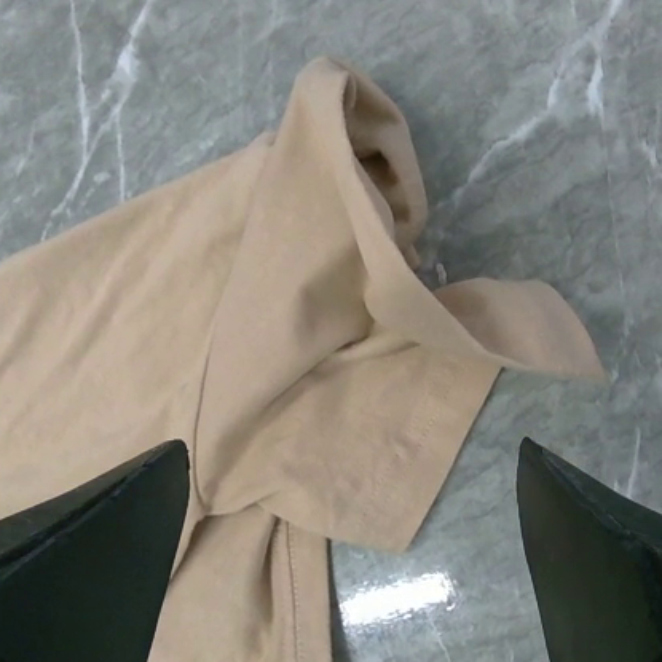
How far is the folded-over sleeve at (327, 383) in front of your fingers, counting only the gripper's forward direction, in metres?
0.09m
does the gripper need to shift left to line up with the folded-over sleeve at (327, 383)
yes
